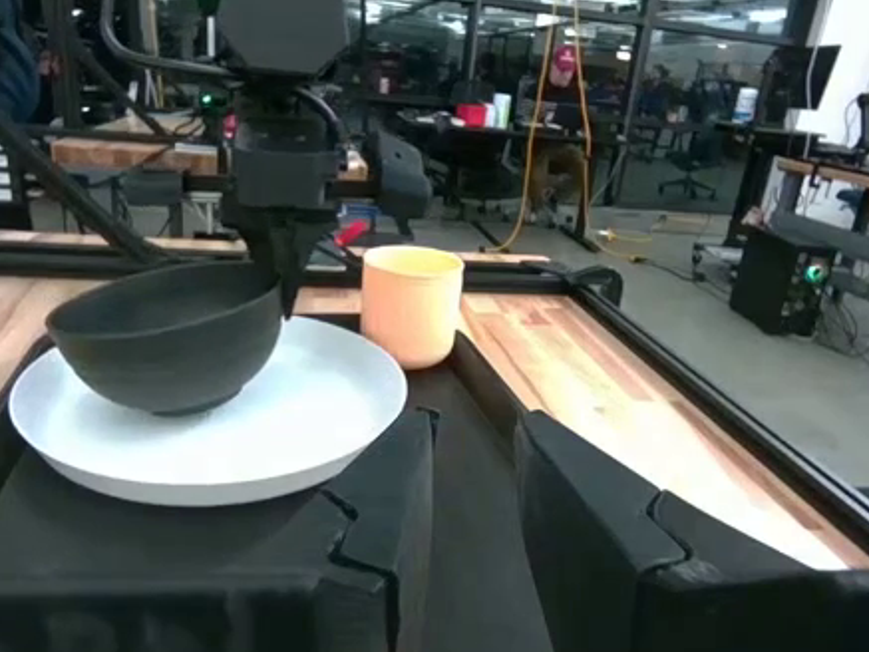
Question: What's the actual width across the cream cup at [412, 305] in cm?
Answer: Width-wise, the cream cup at [412, 305] comes in at 8.5 centimeters.

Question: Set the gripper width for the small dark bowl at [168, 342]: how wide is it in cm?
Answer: The width across the small dark bowl at [168, 342] works out to 13.2 centimeters.

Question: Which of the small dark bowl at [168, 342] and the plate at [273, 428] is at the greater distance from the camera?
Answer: Seen from the camera, of the small dark bowl at [168, 342] and the plate at [273, 428] the further one is the plate.

